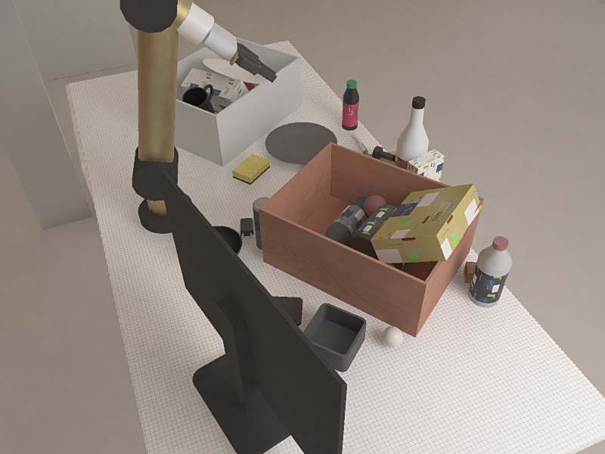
What distance separates the plate located at (233,70) from the camera (centimetres)? Approx. 176 cm.
I want to know how far the spot at (224,166) is from the camera. I need it in centimetres. Approx. 162 cm.
The ball located at (392,337) — depth (centimetres)? Approx. 114 cm.
Depth to the bottle located at (350,106), please. I need it in centimetres. Approx. 169 cm.
What depth would a depth sensor at the camera report for the box located at (427,225) (centimetres)? Approx. 114 cm.
The spot at (549,213) and the ball located at (392,337): distance (centimetres)? Approx. 154 cm.
Estimate the distance between the camera and the spot at (208,315). I need it in centimetres. Approx. 112 cm.
